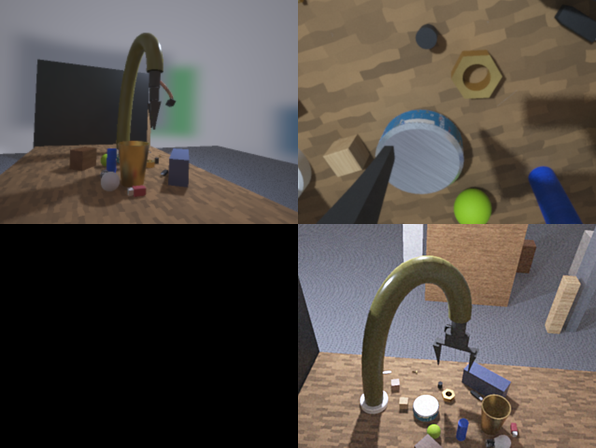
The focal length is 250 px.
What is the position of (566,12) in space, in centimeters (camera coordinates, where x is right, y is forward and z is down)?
(9.8, 20.1, -8.1)

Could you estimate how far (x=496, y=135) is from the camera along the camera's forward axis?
0.266 m

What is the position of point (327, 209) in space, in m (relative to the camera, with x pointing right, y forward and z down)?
(-0.149, 0.318, 0.122)

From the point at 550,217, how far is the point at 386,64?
0.208 metres

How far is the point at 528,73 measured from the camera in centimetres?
23.5

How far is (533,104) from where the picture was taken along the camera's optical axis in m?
0.249

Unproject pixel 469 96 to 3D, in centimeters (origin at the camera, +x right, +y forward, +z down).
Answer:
(2.1, 22.4, -1.3)

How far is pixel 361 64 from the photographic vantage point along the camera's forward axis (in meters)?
0.233

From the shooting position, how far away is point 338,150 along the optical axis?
0.246m

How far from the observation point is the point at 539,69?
0.764ft

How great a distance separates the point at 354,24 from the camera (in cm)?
21.7

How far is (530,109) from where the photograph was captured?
0.251 metres

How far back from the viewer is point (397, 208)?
1.034ft

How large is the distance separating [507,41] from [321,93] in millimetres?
183

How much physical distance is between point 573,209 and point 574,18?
0.171 meters

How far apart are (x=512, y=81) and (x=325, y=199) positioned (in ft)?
0.852
